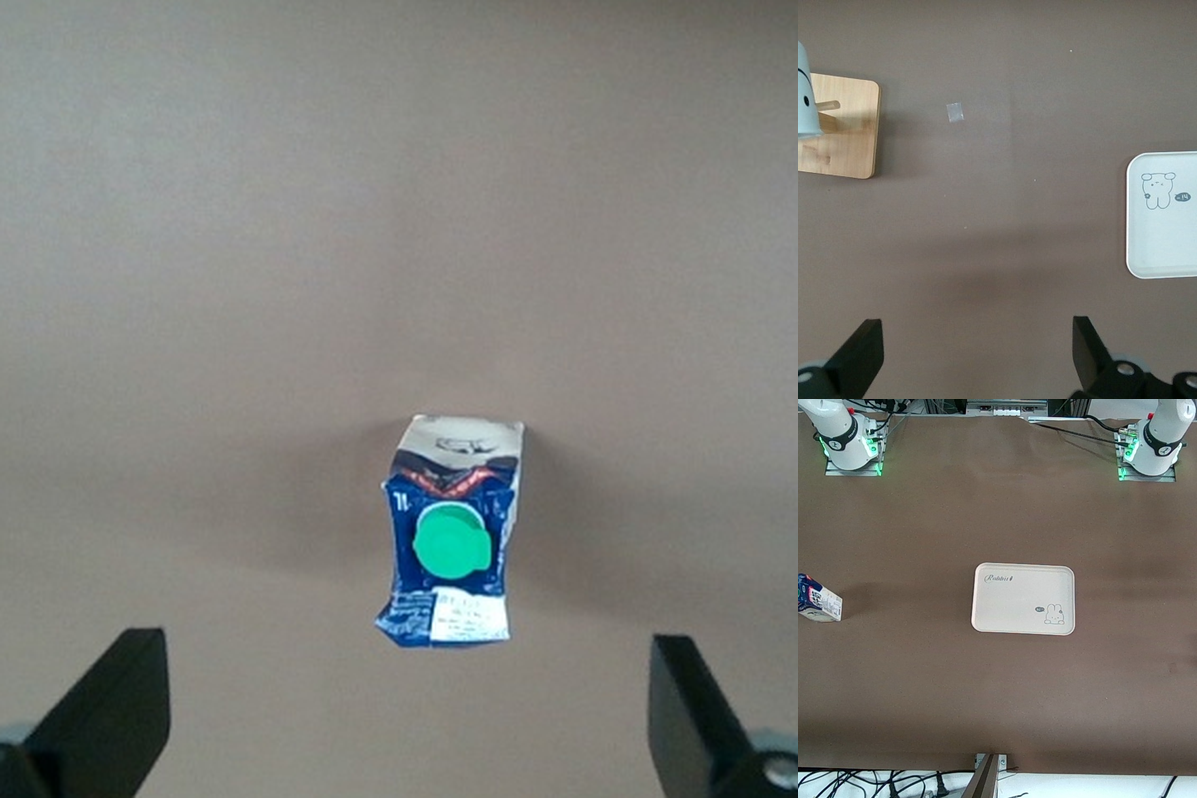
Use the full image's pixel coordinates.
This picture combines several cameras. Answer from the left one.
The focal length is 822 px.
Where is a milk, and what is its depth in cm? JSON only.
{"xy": [449, 556], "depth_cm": 37.4}
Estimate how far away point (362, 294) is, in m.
0.553
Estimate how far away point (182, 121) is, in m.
0.549
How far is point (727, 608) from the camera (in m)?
0.558
